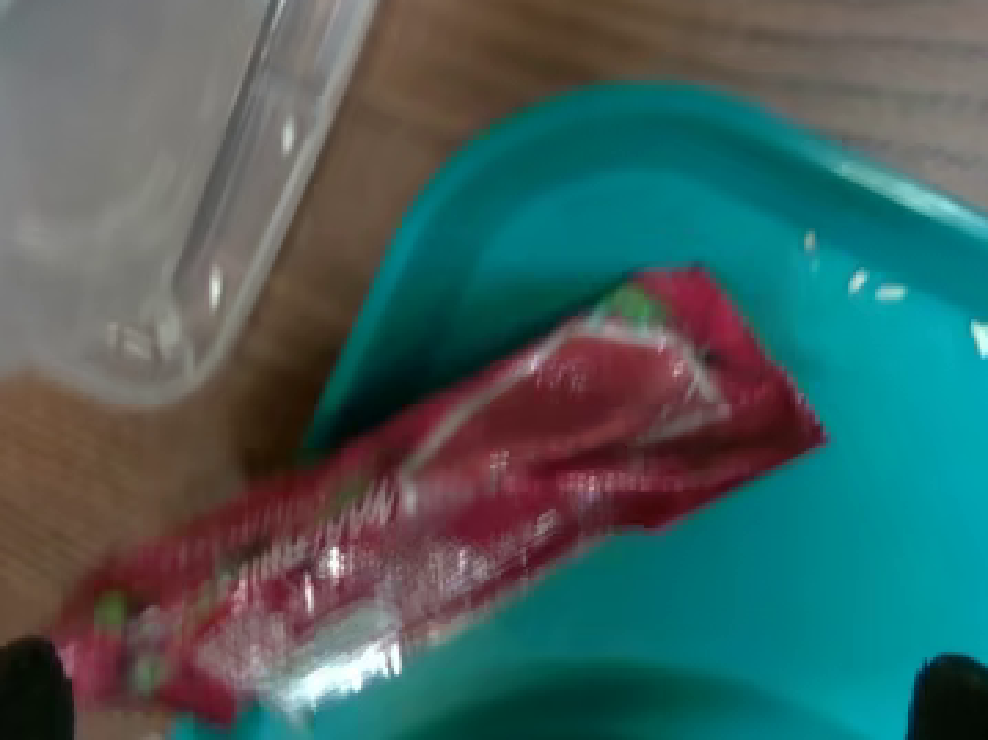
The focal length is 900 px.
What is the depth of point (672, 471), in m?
0.155
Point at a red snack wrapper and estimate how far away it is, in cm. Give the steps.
Position in the image: (389, 581)
Opposite edges: (90, 703), (757, 345)
Size in pixels = sqrt((757 - 90)**2 + (703 - 345)**2) = 757 px
Actual size ~ 13.3 cm
Depth = focal length * actual size / size in pixels = 900 * 13.3 / 757 = 15.8 cm
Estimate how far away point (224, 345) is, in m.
0.192
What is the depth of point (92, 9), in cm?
18.3
